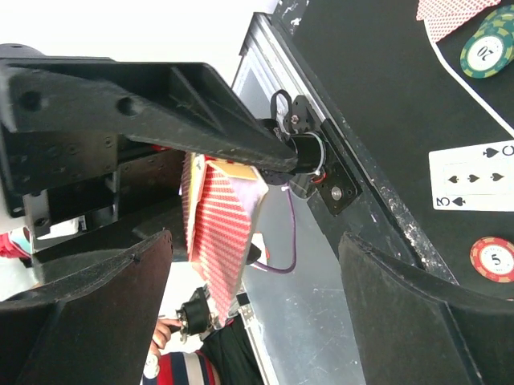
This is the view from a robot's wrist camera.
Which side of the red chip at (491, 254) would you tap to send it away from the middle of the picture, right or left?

Left.

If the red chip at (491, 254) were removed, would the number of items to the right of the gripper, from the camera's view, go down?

Yes.

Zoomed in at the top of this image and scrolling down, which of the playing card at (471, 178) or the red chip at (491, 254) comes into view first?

The playing card.

